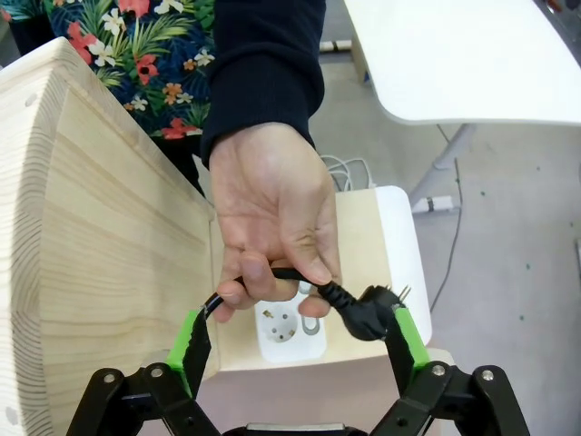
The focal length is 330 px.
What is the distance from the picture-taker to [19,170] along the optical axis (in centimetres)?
10.5

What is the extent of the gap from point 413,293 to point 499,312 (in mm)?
1193

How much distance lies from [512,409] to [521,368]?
155.9cm

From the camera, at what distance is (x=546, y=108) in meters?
0.493

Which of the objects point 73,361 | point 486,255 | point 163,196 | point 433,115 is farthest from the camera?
point 486,255

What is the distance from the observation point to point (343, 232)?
388 millimetres

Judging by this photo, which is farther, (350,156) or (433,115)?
(350,156)

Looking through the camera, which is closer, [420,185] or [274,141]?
[274,141]

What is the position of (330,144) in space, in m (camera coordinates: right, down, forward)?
(0.187, -0.381, 1.505)

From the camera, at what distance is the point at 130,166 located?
208 millimetres

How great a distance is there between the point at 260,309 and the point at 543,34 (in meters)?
0.919

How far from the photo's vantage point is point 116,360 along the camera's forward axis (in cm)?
16.0

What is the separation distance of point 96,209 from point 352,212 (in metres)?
0.295

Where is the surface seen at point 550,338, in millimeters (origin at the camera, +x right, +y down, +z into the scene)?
(1234, 534, 1143)

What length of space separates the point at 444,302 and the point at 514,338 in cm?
40.7

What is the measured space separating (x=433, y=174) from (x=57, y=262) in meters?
1.003

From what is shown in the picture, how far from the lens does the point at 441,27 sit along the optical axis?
0.559 m

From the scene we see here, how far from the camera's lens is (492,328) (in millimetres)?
1194

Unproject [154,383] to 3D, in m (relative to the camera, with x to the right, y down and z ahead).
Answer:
(-0.041, 0.048, 0.085)

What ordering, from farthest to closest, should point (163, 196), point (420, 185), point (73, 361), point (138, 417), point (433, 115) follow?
1. point (420, 185)
2. point (433, 115)
3. point (163, 196)
4. point (73, 361)
5. point (138, 417)

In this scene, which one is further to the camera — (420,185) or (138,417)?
(420,185)

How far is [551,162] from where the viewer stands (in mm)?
1398

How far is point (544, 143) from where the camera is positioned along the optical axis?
143.1cm
